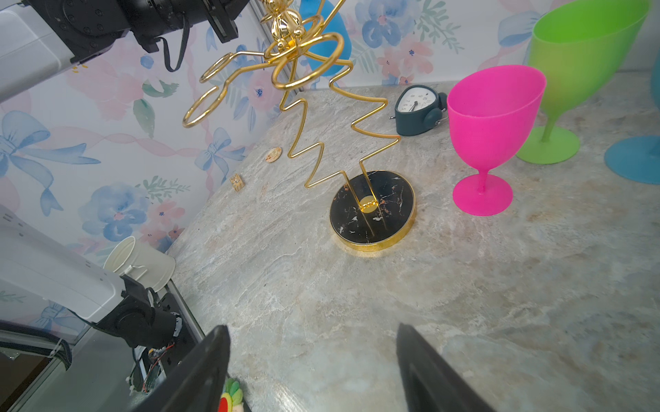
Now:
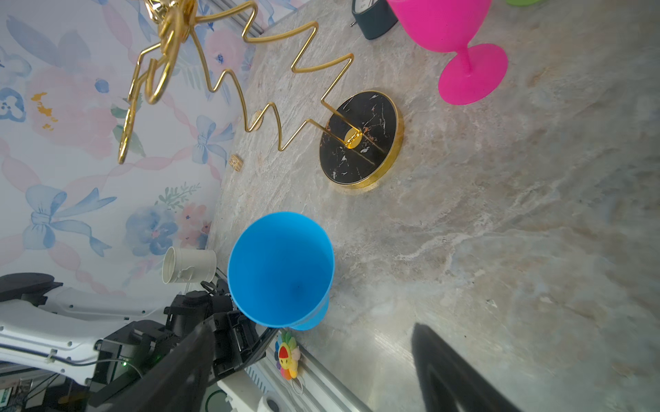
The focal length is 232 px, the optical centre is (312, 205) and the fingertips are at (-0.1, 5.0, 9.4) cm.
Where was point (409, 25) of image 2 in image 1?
[459, 135]
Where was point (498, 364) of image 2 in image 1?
out of view
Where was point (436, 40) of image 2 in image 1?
[474, 155]
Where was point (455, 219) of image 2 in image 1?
[452, 312]
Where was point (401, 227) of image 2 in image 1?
[396, 302]
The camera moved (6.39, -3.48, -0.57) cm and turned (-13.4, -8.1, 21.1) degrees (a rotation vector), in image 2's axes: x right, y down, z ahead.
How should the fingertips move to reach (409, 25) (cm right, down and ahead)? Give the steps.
In image 1: (459, 135)
Lens distortion: small
Without the rotation = (459, 135) rotated by (13.4, 8.1, -21.1) degrees = (479, -12)
Disparity in x = 479 - 409 = 70 px
Pixels from centre = 479 - 312 = 167 px
Depth = (focal length * move right - pixels from centre * move ahead) / disparity = (232 * 6.39 - 167 * (-0.57)) / 70 = (1482.48 - (-95.19)) / 70 = 1577.67 / 70 = 22.5 cm
Right of the camera ~ 9.6 cm
Down from the camera ~ -16.5 cm
Offset = (right, down, depth) - fingertips = (9.6, -16.5, 22.5) - (-0.1, 5.0, 9.4) = (9.7, -21.5, 13.1) cm
Would closing now pinch that exact spot? no
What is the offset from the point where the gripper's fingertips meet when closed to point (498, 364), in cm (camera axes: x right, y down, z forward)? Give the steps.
In image 1: out of view, so can't triangulate
Depth by eye ~ 23.3 cm
Right of the camera ~ 18.9 cm
Down from the camera ~ 15.1 cm
Offset = (right, down, depth) - fingertips = (18.9, 15.1, 23.3) - (-0.1, 5.0, 9.4) = (19.0, 10.1, 13.9) cm
Would closing now pinch that exact spot? no
